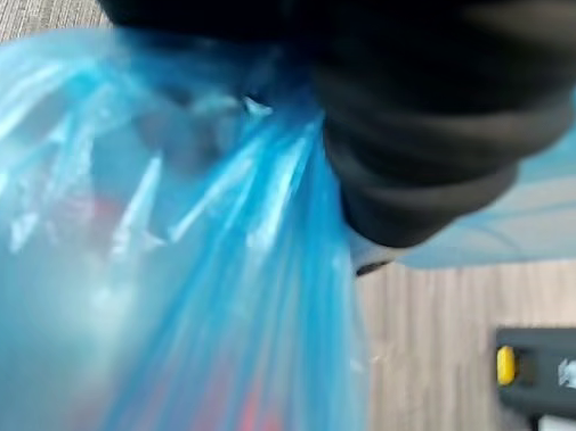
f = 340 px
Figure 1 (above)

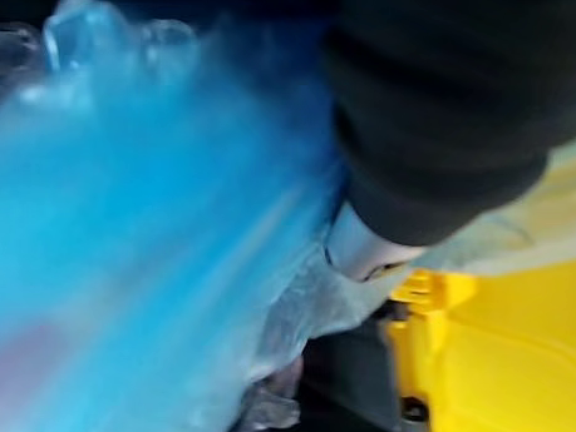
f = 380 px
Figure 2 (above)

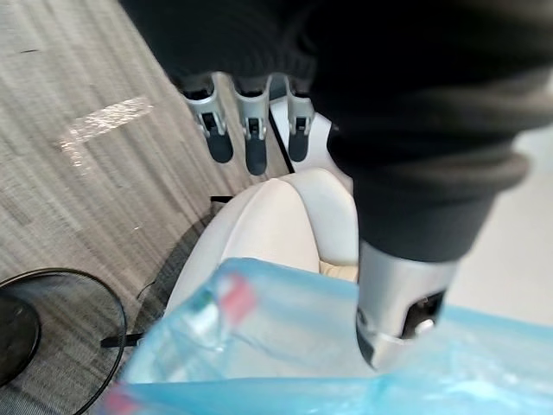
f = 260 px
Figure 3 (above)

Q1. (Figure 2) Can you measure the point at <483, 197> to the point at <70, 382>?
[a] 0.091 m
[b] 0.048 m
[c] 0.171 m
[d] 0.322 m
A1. a

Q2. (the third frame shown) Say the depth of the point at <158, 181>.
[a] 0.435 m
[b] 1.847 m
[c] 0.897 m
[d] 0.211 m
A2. c

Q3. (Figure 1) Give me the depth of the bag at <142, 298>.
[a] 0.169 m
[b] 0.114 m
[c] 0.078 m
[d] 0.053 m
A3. c

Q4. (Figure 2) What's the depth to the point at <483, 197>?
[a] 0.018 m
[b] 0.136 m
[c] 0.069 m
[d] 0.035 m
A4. c

